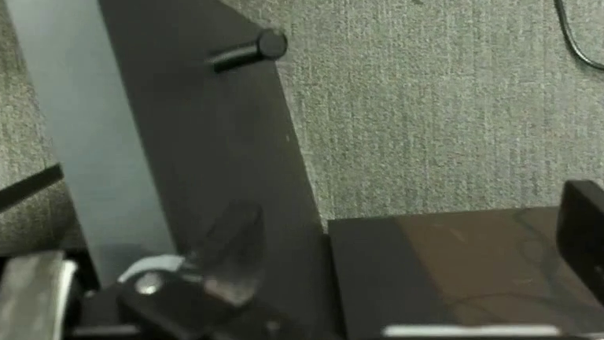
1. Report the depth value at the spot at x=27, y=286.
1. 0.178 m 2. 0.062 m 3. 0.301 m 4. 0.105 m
4
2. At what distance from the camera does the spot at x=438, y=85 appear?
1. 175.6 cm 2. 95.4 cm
2
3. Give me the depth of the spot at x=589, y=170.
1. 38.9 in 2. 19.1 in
1
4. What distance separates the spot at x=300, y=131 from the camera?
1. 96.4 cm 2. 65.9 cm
1
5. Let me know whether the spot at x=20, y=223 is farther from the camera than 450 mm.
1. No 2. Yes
2
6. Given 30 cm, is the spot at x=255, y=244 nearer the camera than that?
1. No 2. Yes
2
